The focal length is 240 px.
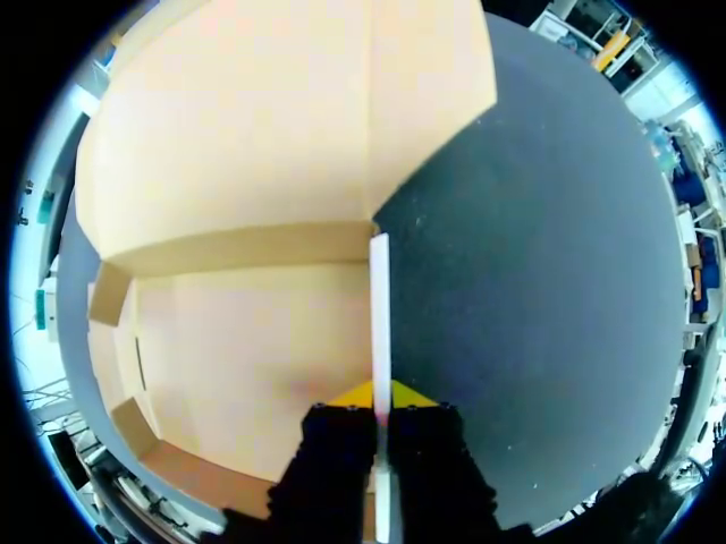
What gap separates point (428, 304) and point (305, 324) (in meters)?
0.059

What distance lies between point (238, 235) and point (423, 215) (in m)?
0.095

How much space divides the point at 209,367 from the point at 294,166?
123mm

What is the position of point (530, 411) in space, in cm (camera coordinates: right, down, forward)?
(9.2, 7.4, 11.0)

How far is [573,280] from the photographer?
11.4cm

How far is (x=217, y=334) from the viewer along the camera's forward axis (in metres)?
0.105

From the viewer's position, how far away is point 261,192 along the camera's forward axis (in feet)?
0.351

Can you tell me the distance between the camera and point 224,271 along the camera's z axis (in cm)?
10.7

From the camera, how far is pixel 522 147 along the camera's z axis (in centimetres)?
11.8

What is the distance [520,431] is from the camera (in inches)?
4.29

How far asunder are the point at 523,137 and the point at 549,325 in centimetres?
12.9

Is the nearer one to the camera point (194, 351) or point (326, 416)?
point (326, 416)

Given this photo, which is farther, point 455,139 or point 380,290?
point 455,139

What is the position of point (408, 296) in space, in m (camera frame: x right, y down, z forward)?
(0.014, 0.003, 0.113)

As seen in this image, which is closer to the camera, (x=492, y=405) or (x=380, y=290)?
(x=380, y=290)

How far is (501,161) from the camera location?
4.62 inches

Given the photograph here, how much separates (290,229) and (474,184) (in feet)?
0.331

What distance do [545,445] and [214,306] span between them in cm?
22.6

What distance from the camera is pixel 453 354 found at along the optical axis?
0.365ft

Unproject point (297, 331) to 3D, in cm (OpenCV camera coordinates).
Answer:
(-3.8, 1.9, 10.6)

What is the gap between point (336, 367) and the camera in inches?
4.13
